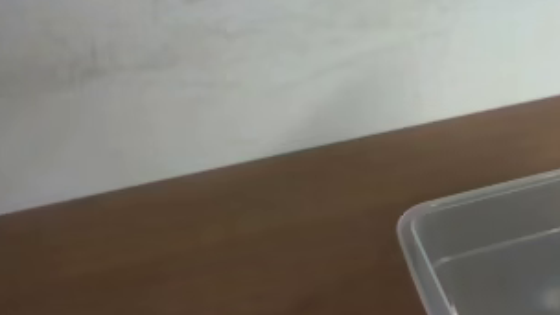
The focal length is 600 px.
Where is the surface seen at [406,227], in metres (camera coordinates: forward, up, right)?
(0.274, -0.033, 0.059)

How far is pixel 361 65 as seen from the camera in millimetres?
608

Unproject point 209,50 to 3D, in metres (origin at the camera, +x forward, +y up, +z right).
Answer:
(0.601, 0.101, -0.064)

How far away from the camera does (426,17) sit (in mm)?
589

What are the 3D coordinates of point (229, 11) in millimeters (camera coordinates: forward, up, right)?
(588, 135, -44)

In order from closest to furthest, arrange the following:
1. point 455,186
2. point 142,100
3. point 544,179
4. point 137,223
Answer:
1. point 544,179
2. point 455,186
3. point 137,223
4. point 142,100

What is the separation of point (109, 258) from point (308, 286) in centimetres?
19.0

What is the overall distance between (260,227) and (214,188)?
10.7 cm

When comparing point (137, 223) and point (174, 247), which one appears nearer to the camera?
point (174, 247)

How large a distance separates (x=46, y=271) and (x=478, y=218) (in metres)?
0.379

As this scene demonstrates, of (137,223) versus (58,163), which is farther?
(58,163)

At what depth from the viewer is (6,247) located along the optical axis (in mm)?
589

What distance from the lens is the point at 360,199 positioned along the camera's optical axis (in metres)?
0.513

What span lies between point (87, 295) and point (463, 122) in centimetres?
38.4

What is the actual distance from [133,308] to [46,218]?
8.63 inches

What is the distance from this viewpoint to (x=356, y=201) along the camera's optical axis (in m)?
0.511

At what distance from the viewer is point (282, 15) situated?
589 mm

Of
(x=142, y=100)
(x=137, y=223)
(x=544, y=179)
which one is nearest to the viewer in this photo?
(x=544, y=179)

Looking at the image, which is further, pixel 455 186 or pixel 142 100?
pixel 142 100

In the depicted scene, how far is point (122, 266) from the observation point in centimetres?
50.9

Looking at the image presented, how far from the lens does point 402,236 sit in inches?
10.68

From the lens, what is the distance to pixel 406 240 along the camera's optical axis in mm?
267

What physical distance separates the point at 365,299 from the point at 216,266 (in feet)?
0.436
